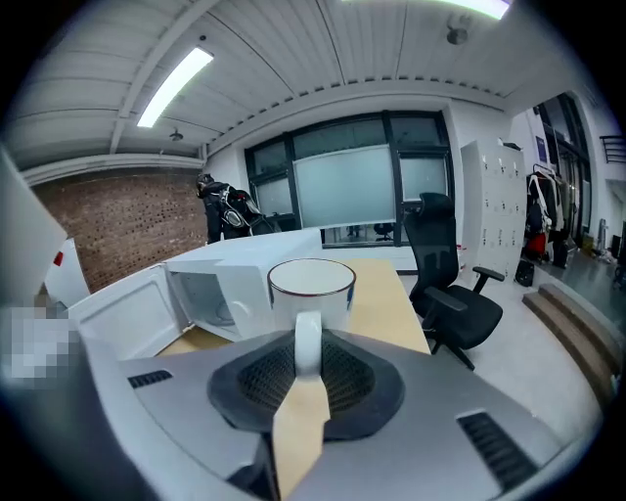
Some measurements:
### what is distance of the surface at column 339, row 234 to the camera
8.7 ft

### Is the distance from the camera to the surface at column 338, row 220 smaller than the distance from the camera to the surface at column 253, row 222? True or false?
false

### Tell me the distance between the camera and the surface at column 257, row 138.
7.1 ft

